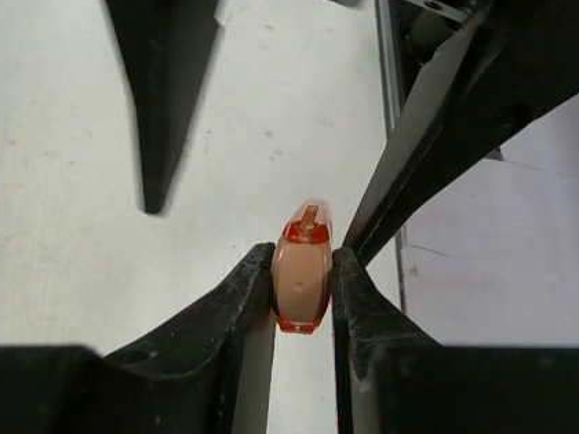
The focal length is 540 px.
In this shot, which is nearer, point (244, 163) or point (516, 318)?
point (244, 163)

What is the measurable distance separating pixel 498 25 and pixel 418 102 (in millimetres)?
41

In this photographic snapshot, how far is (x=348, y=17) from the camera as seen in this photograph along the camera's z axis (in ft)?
1.611

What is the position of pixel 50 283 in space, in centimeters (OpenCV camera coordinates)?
(-15.0, 4.1, 35.1)

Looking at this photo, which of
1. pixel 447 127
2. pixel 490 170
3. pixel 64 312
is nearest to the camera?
pixel 447 127

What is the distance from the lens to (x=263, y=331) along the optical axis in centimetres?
8.8

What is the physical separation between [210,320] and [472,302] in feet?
1.301

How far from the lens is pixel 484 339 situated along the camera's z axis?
17.45 inches

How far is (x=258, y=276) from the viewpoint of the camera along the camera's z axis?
0.119 m

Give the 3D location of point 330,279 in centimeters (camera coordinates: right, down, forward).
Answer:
(0.9, 1.3, 11.5)

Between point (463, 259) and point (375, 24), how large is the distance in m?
0.233

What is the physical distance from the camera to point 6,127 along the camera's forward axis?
0.368 metres

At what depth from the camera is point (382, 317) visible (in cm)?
9.3

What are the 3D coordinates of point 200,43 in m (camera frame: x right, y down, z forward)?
(-0.022, -0.043, 0.134)

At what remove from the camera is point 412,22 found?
0.485 meters

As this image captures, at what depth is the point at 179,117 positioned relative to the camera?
140mm

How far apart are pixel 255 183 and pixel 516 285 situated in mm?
249

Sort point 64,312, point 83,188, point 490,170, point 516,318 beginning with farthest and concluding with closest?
point 490,170 → point 516,318 → point 83,188 → point 64,312

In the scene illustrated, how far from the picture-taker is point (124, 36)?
117 mm

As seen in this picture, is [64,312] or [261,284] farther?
[64,312]

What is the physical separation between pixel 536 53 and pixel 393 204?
54 millimetres

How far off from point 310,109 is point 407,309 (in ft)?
0.594
